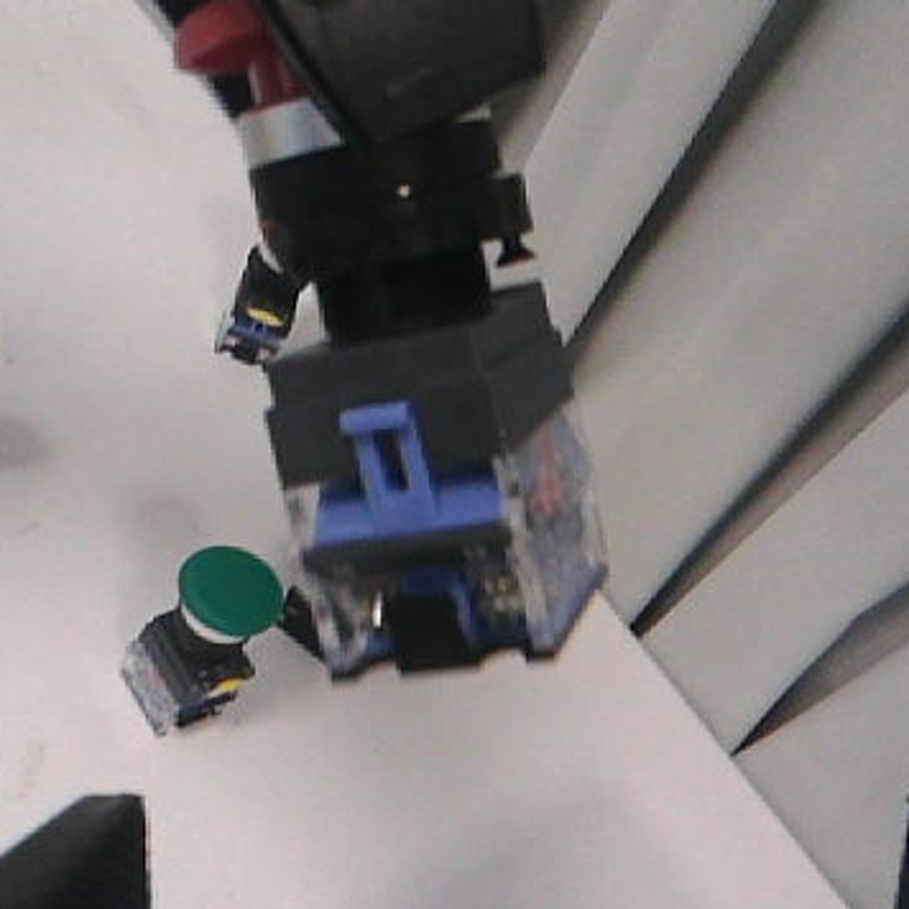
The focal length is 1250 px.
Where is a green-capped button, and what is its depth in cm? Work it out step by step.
Position in the image: (231, 588)
Edge pixels: (194, 554), (268, 628)
Size in the image = √((268 - 194)² + (628 - 554)²) = 105 px
Physical size ≈ 3.8 cm
Depth = focal length · physical size / size in the image = 1250 · 3.8 / 105 = 45.2 cm
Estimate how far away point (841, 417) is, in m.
0.562
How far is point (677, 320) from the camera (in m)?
0.585
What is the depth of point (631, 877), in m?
0.577
